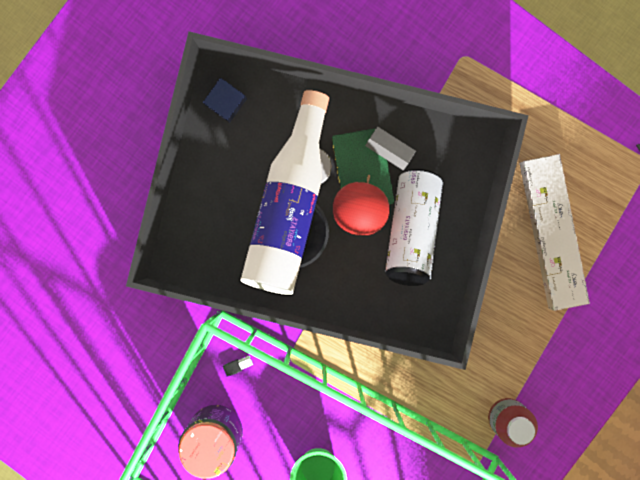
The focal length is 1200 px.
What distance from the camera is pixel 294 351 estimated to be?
1.484m

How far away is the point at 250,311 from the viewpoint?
1.374 meters

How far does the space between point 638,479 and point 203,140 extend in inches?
34.33

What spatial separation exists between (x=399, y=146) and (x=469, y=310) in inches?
8.33

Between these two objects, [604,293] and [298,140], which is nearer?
[298,140]

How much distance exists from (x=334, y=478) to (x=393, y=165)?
393mm

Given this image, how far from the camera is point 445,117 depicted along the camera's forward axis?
1.487 metres

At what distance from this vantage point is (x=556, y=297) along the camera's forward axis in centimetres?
145.5

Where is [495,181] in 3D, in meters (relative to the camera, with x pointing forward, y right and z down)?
(1.466, 0.214, -0.071)

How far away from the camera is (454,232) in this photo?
1.488 metres

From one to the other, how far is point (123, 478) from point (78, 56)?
0.533m

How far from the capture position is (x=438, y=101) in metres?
1.396

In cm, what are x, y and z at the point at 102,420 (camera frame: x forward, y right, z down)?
(149.4, -27.1, 22.5)

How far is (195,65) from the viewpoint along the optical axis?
145.2 centimetres

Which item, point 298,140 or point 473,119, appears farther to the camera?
point 473,119

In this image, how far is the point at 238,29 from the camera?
1491mm
